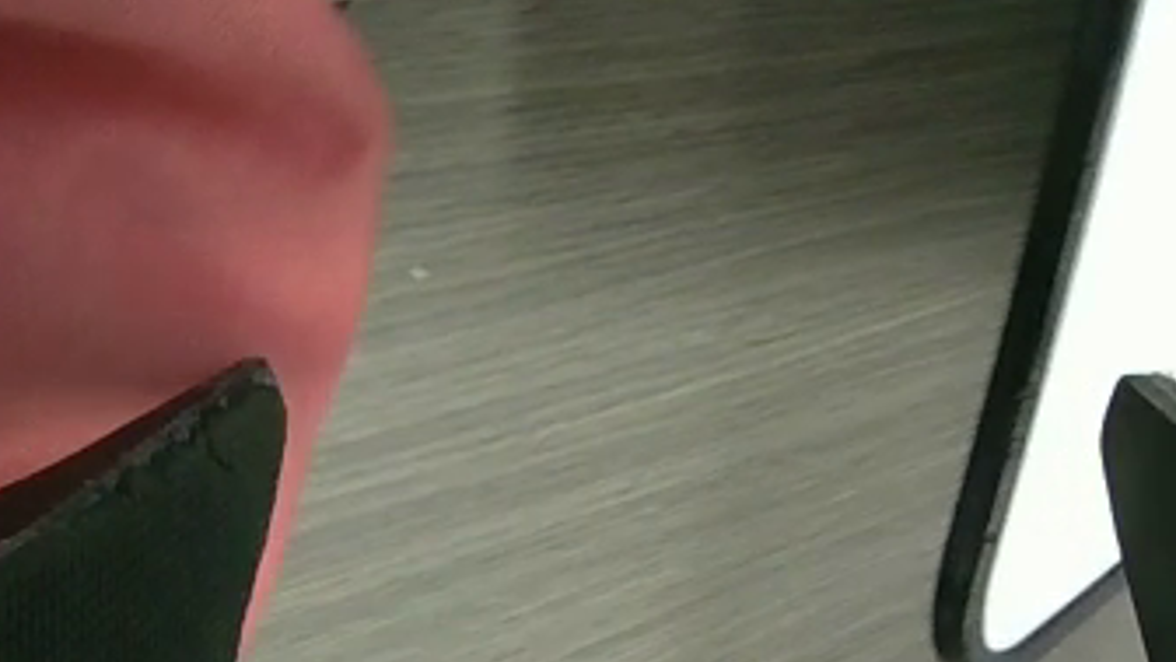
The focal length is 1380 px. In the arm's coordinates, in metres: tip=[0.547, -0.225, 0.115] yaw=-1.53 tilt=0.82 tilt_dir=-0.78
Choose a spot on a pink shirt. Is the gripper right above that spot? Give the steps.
Pink shirt: at (5, 127)
Where the gripper would land: (342, 161)
Offset right in the picture ≈ -0.059 m
Offset up in the picture ≈ 0.032 m
Picture right, in the arm's axes = (cos(yaw), sin(yaw)) = (cos(-1.53), sin(-1.53)) = (0.041, -0.999)
Picture up, in the arm's axes = (-sin(yaw), cos(yaw)) = (0.999, 0.041)
Move = offset right × picture right + offset up × picture up = -0.059 × (0.041, -0.999) + 0.032 × (0.999, 0.041) = (0.030, 0.060) m
Goal = tip + move = (0.547, -0.225) + (0.030, 0.060) = (0.577, -0.165) m
Distance to move = √(0.030² + 0.060²) = 0.067 m
Lined up (within 0.02 m)? 0.067 ≥ 0.02, so no
